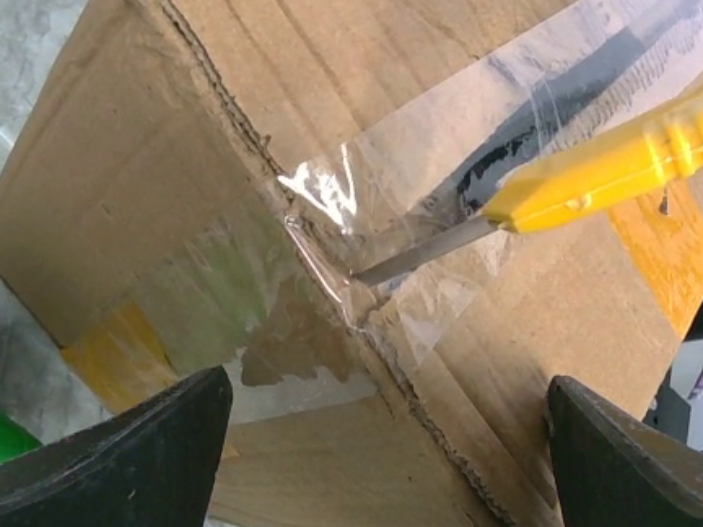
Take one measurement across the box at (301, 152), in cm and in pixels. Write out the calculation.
Real size ≈ 17.7 cm
Edges: (63, 47), (687, 323)
Apparent size = √((687 - 63)² + (323 - 47)²) = 682 px
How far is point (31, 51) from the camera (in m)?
0.259
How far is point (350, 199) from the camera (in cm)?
11.9
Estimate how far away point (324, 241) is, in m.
0.114
